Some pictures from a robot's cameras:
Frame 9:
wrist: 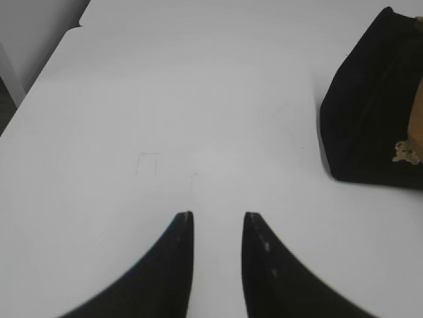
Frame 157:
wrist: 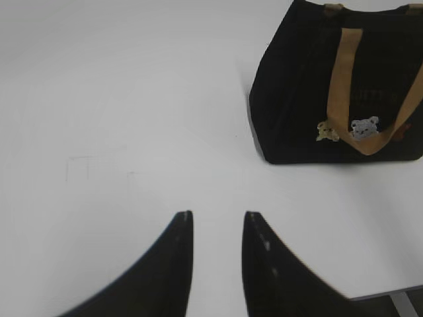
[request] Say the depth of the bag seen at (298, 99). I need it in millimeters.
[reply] roughly 363 millimeters
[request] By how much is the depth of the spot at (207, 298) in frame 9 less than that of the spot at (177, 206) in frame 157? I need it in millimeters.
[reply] 60 millimeters
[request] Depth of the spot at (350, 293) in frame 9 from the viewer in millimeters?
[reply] roughly 304 millimeters
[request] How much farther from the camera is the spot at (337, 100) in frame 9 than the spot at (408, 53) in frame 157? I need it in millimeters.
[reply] 79 millimeters
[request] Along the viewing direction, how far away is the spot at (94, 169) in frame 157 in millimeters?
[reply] roughly 380 millimeters
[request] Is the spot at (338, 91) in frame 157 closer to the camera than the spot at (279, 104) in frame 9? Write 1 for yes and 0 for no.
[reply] 1
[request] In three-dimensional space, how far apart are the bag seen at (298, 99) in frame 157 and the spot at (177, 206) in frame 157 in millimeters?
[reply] roughly 179 millimeters
